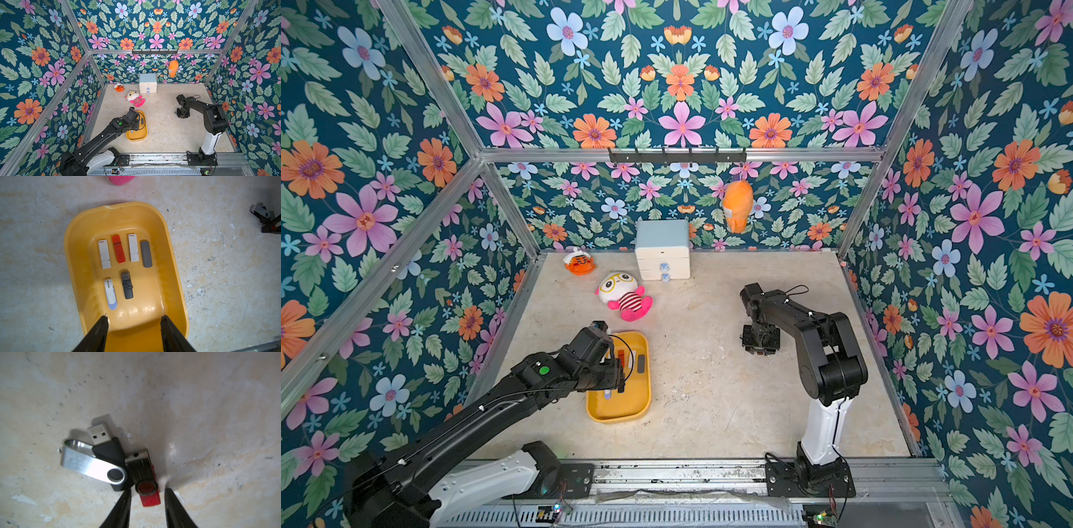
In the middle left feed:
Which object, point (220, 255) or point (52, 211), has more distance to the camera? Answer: Point (220, 255)
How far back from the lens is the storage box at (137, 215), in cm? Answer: 18.1 cm
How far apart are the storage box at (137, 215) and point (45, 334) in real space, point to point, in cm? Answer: 28.0 cm
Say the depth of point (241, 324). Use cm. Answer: 24.6 cm
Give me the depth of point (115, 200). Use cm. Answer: 22.0 cm
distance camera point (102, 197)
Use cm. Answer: 21.7 cm
